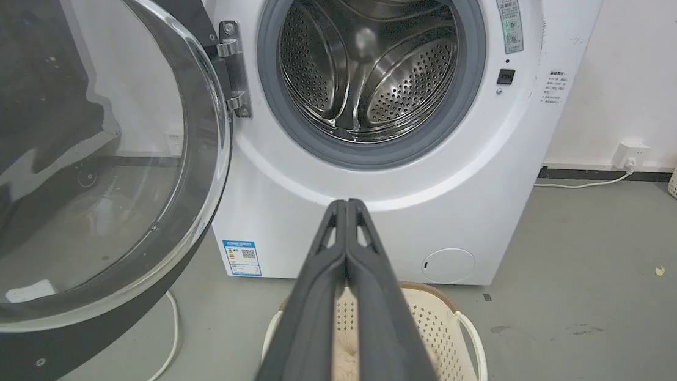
From the viewpoint of this shot, is pixel x=415, y=264 under 120 cm away?

Yes.

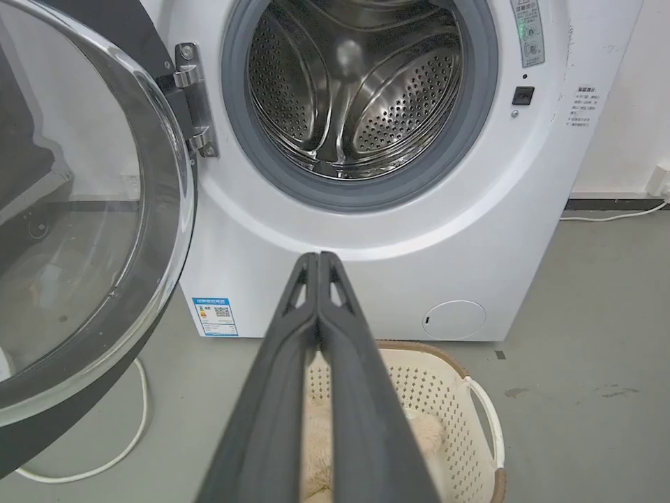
From the viewpoint of this shot, is pixel x=156, y=309 under 19 cm away?

No.

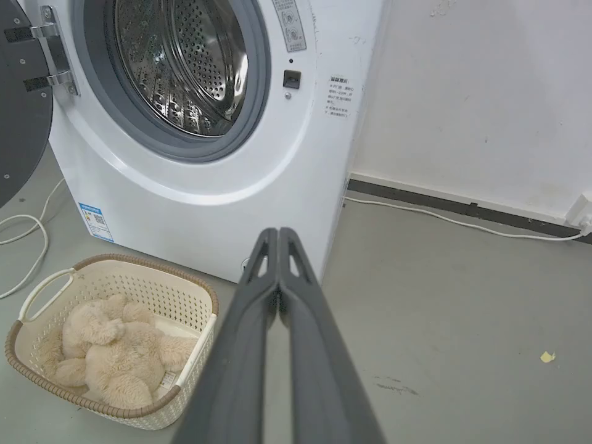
From the viewpoint of this shot, is pixel x=471, y=419 under 90 cm away?

Yes.

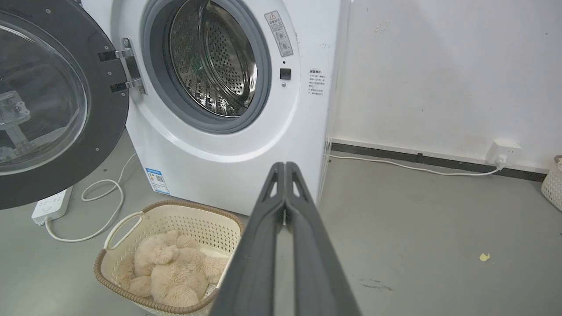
From the viewpoint of this shot, is pixel x=150, y=266 under 20 cm away?

No.

